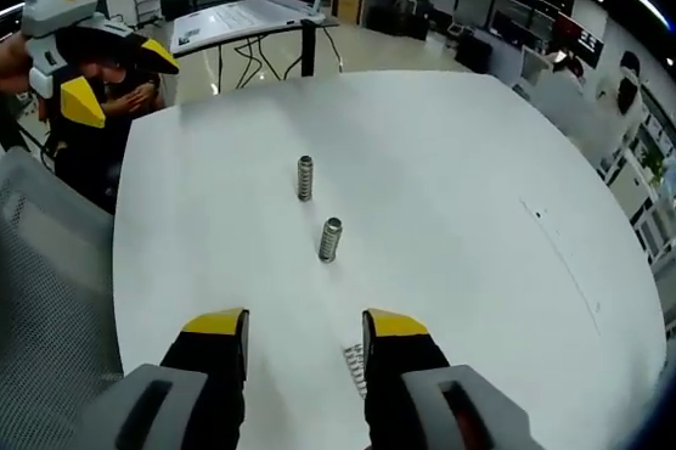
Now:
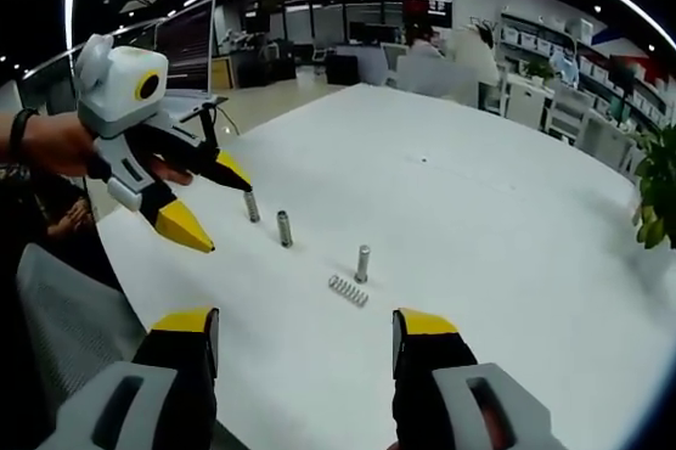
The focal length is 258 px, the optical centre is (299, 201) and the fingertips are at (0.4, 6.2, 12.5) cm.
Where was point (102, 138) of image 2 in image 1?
[34, 38]
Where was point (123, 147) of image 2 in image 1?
[50, 44]
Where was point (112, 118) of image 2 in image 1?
[41, 18]
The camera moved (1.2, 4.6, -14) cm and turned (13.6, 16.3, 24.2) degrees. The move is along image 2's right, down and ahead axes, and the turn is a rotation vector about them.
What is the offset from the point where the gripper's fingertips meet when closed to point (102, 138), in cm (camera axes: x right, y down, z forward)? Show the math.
Same point in image 1: (34, 38)
Lens distortion: too large to triangulate
Estimated depth ≈ 16.0 cm
Right of the camera ≈ -15.9 cm
Down from the camera ≈ -5.1 cm
From the fingertips = (right, down, depth) - fingertips = (-15.9, -5.1, 16.0) - (0.4, 6.2, 12.5) = (-16.3, -11.3, 3.5) cm
Is that point where the fingertips would close? no
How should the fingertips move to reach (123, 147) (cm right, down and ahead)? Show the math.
Same point in image 1: (50, 44)
Lens distortion: too large to triangulate
Estimated depth ≈ 17.2 cm
Right of the camera ≈ -14.4 cm
Down from the camera ≈ -4.4 cm
From the fingertips = (right, down, depth) - fingertips = (-14.4, -4.4, 17.2) - (0.4, 6.2, 12.5) = (-14.8, -10.6, 4.7) cm
Is that point where the fingertips would close? no
